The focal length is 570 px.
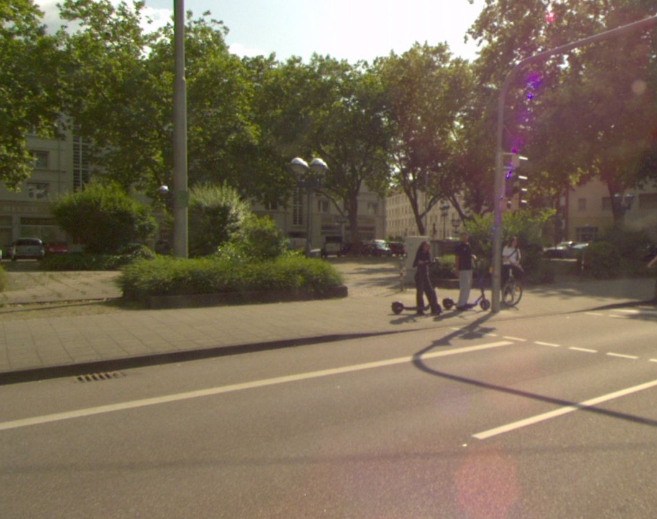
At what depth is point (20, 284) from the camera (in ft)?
69.1

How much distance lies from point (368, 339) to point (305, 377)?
2.47 m

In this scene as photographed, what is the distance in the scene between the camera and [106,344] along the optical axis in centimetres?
1010

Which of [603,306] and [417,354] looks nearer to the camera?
[417,354]

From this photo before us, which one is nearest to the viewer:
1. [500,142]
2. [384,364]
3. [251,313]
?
[384,364]

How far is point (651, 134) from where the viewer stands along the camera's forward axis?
27.0 m

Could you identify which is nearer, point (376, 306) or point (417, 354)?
point (417, 354)

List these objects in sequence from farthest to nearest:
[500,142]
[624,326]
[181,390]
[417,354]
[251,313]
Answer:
[251,313] > [500,142] > [624,326] > [417,354] > [181,390]

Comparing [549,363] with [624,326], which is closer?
[549,363]

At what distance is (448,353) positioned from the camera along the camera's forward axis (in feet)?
28.6

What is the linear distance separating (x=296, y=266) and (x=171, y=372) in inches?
275

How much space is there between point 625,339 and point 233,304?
8.68 m

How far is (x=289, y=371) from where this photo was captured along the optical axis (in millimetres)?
8128

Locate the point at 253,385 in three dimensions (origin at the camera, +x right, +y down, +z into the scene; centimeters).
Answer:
(-79, 155, 752)

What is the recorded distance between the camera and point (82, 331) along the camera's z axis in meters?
11.4

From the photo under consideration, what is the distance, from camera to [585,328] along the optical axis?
34.6 ft

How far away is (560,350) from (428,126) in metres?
43.8

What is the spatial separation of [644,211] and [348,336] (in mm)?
52340

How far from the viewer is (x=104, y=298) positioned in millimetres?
16650

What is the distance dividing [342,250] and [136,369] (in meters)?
47.0

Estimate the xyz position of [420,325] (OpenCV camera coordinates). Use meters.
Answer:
(1.93, 1.34, 11.37)

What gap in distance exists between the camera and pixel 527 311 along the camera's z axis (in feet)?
43.0

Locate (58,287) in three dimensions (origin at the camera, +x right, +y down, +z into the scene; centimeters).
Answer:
(-754, 84, 1994)
